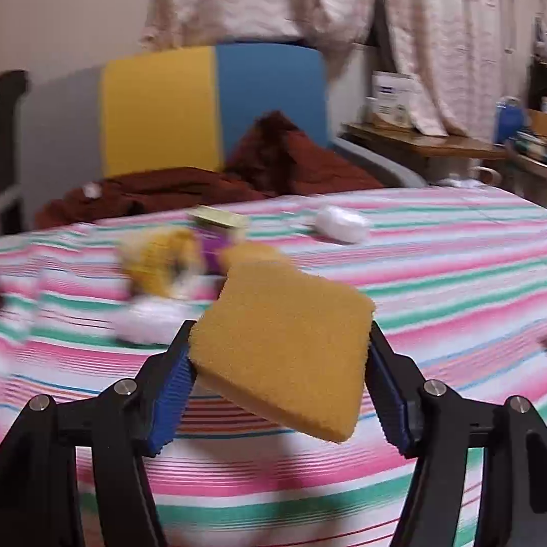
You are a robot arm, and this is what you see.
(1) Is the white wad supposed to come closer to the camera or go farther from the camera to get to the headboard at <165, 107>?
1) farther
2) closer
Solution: 1
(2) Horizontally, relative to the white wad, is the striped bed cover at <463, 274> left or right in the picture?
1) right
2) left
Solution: 1
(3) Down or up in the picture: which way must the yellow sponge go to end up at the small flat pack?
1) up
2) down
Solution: 1
